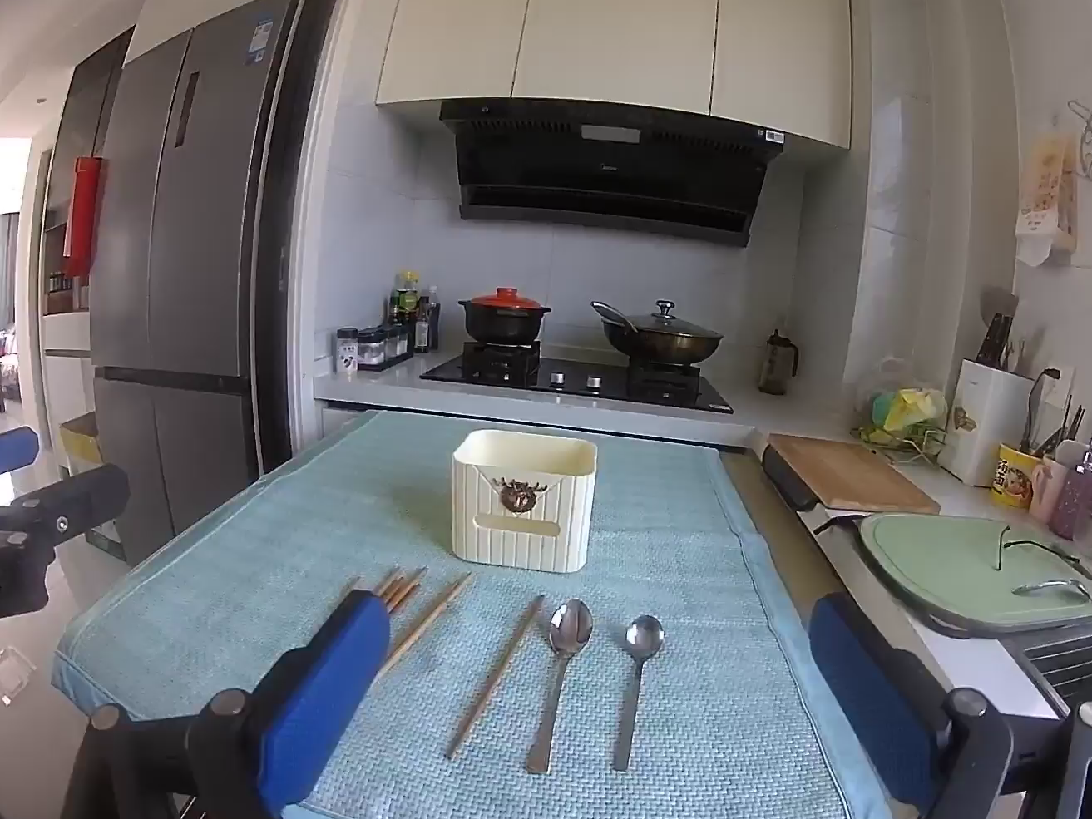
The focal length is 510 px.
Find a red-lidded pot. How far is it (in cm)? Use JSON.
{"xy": [506, 318], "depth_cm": 127.6}
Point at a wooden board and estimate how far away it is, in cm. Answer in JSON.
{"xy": [847, 476], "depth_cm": 76.7}
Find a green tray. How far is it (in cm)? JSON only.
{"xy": [940, 562], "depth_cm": 51.0}
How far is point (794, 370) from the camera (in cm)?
144.7
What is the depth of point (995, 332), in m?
0.80
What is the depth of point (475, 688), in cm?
39.2
